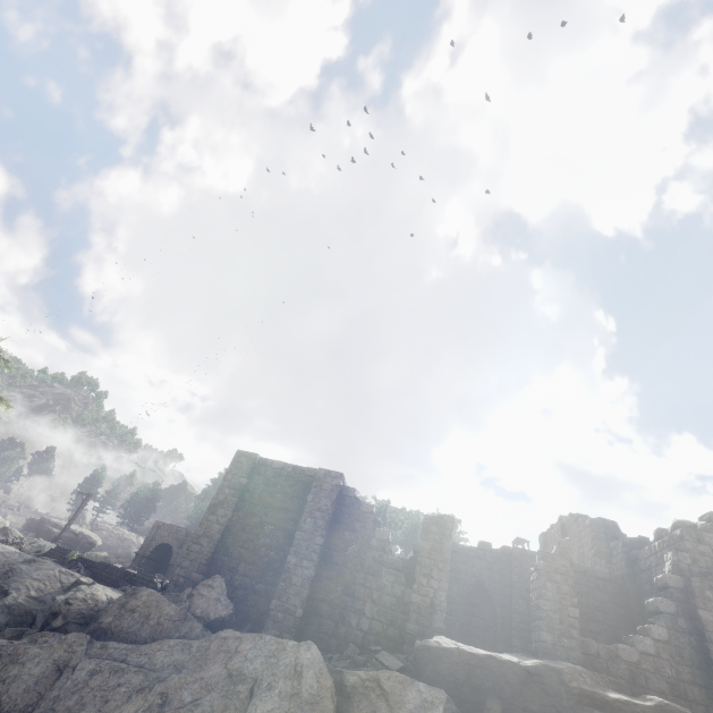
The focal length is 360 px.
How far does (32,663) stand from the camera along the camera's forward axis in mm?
11148

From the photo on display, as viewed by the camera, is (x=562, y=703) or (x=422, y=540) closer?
(x=562, y=703)

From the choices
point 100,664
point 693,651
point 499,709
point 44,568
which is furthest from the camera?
point 44,568

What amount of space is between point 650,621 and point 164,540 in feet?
119

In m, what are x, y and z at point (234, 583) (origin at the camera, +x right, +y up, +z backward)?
(-5.24, -9.90, -15.38)

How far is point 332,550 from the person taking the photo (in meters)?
15.8

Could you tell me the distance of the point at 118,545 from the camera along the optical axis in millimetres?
50014

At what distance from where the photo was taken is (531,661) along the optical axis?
10.8m

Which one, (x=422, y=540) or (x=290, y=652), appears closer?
(x=290, y=652)

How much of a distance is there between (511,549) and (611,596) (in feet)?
15.5

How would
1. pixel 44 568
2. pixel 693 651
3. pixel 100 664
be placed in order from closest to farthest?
pixel 100 664 → pixel 693 651 → pixel 44 568

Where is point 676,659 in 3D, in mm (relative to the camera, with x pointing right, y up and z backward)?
(11007, -10602, -12361)

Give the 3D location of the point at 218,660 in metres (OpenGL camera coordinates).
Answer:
(-3.94, -8.79, -10.22)

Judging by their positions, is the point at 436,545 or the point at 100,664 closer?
the point at 100,664

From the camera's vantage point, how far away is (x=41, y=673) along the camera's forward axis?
1080 centimetres

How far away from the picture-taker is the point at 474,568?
62.4 ft

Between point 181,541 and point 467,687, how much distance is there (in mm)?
31254

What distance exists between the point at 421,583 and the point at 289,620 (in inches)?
210

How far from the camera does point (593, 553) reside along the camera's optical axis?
2240 cm

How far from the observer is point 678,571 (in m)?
13.9

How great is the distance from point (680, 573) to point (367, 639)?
12344 mm

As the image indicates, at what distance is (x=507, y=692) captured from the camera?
1004 centimetres

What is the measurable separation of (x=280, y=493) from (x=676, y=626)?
1620 cm
